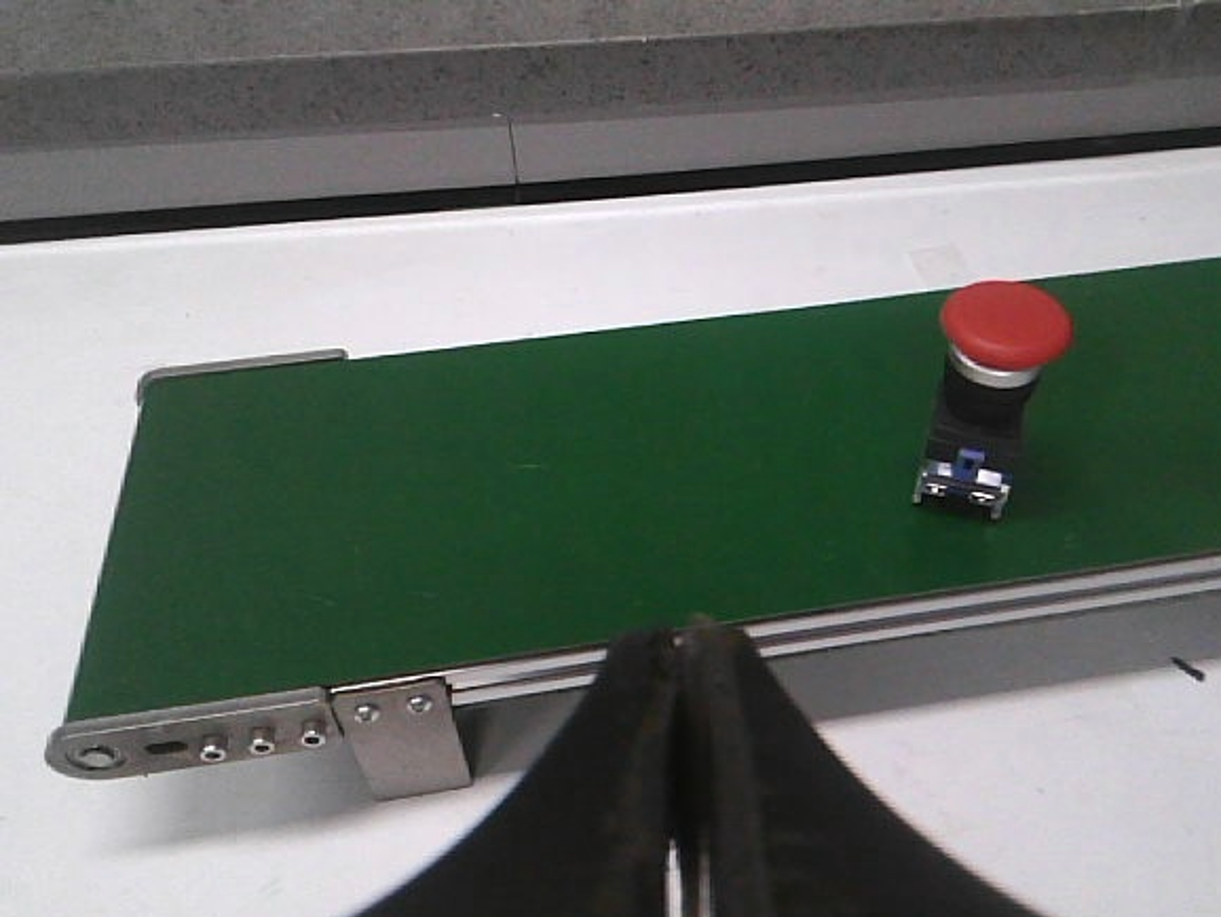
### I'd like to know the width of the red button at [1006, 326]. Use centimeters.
3.8

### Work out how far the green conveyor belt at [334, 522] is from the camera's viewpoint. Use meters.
0.356

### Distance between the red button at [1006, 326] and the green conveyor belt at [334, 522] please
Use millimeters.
229

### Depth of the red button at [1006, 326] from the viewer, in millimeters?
314

